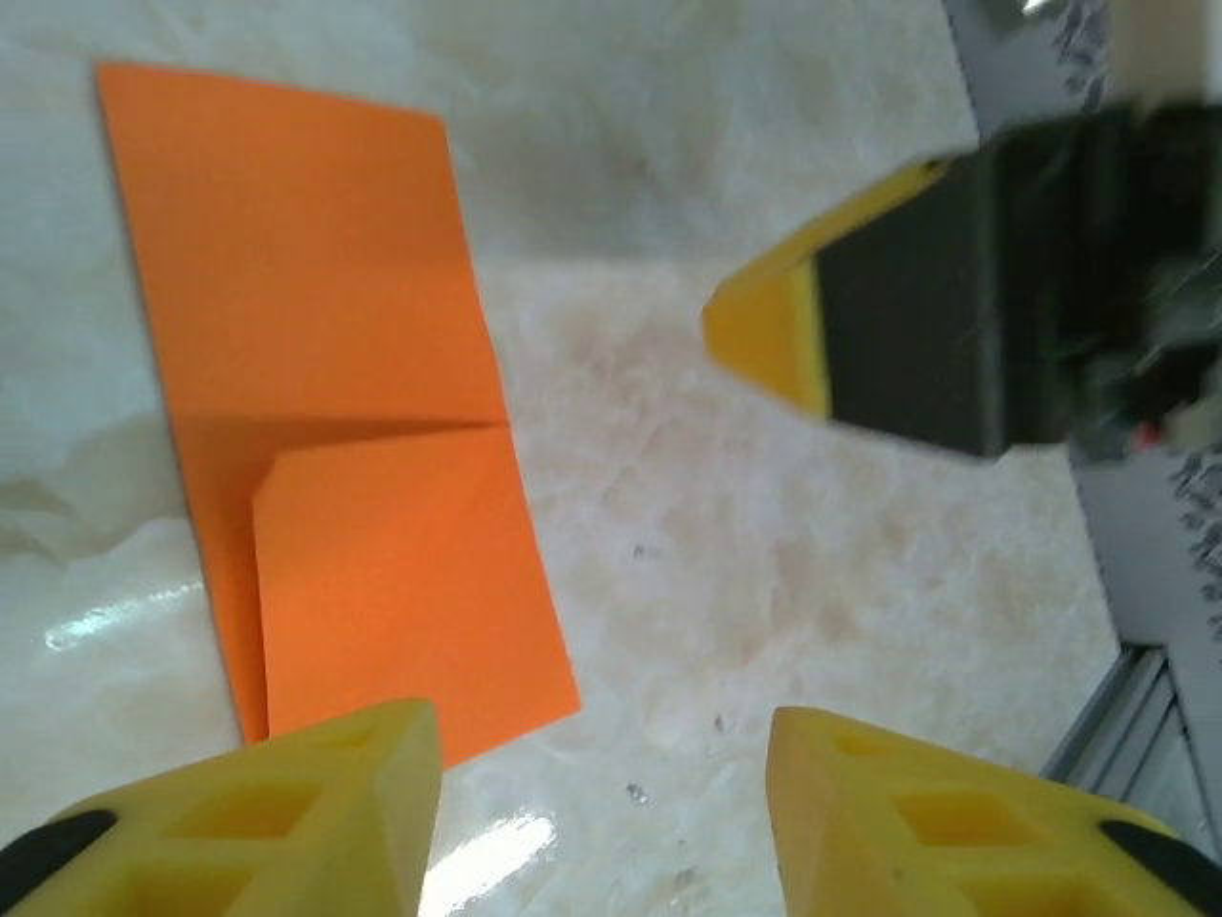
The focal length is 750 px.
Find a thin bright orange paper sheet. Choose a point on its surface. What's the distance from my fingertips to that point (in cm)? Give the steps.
Where the fingertips would meet: at (605, 739), depth ≈ 9.4 cm
Thin bright orange paper sheet: at (329, 362), depth ≈ 20.4 cm
Ahead = object depth − fingertip depth = 20.4 − 9.4 = 11.0 cm
Right of the fingertips ≈ -7.4 cm
Down from the fingertips ≈ -6.2 cm
Straight-line distance = √(ahead² + right² + down²) = √(11.0² + (-7.4)² + (-6.2)²) = 14.6 cm
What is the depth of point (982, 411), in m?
0.135
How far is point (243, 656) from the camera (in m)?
0.179
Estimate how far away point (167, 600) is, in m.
0.170
